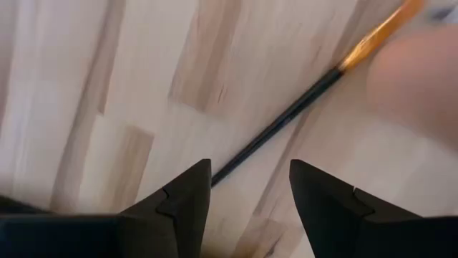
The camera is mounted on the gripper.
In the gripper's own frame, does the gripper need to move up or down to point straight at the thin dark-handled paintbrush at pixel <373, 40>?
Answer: The gripper should go up.
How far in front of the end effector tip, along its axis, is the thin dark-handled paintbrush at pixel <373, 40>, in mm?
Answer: 58 mm in the pointing direction.
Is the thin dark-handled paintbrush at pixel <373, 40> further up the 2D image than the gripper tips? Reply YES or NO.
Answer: YES.
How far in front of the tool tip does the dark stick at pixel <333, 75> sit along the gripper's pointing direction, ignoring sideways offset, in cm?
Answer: Roughly 5.7 cm ahead of the tips.
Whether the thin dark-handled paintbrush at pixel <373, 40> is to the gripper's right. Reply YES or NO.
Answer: YES
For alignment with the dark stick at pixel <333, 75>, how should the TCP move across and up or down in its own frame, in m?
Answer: Move 0.056 m right and 0.038 m up.
